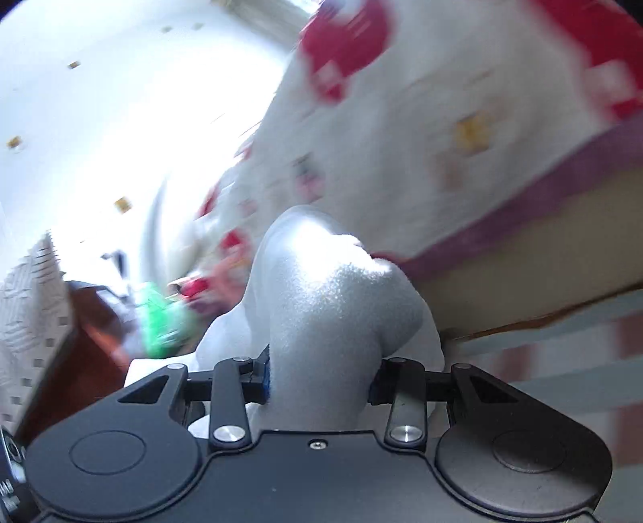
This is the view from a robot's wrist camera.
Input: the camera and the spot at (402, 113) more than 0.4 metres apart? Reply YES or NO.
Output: NO
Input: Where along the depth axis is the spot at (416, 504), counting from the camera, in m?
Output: ~0.038 metres
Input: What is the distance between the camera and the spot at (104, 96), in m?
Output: ~1.026 metres
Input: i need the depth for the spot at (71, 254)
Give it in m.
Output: ~0.380 metres
